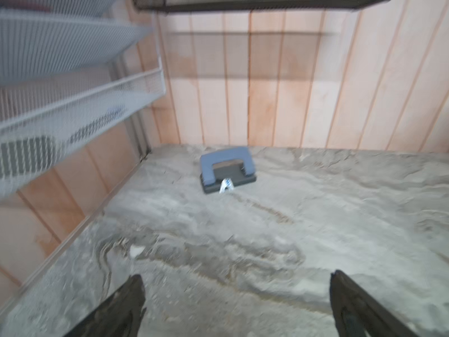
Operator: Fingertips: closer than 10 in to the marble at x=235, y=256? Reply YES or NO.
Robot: YES
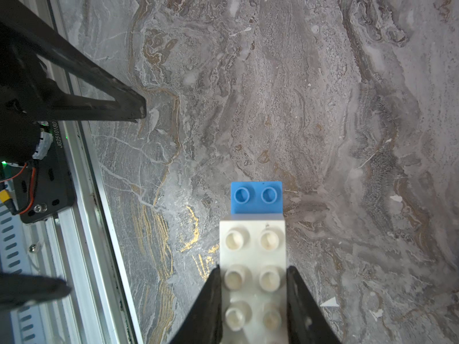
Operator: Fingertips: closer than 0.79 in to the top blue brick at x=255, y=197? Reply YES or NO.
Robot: NO
